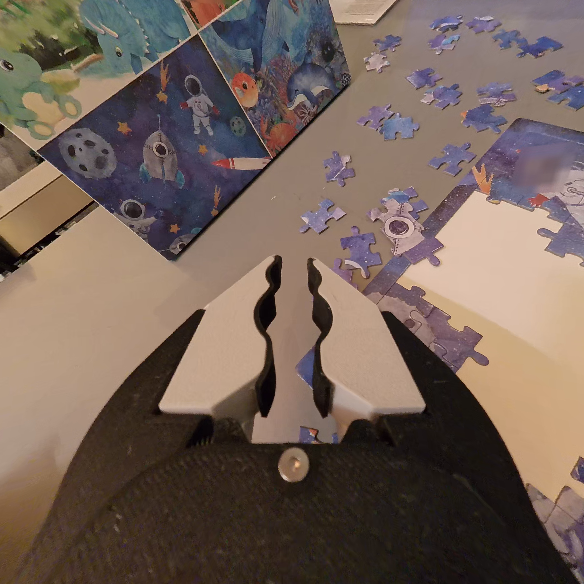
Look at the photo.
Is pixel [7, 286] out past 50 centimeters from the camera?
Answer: no
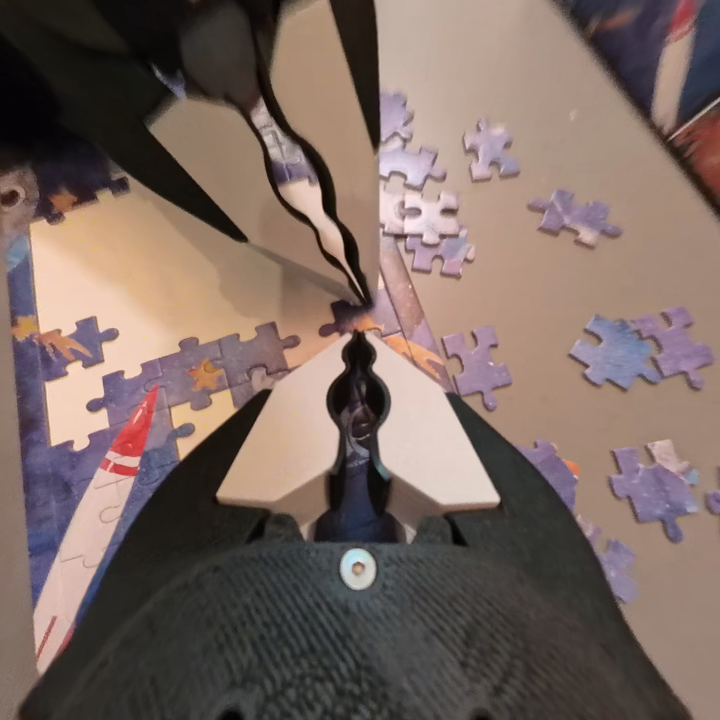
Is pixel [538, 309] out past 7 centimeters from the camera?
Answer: yes
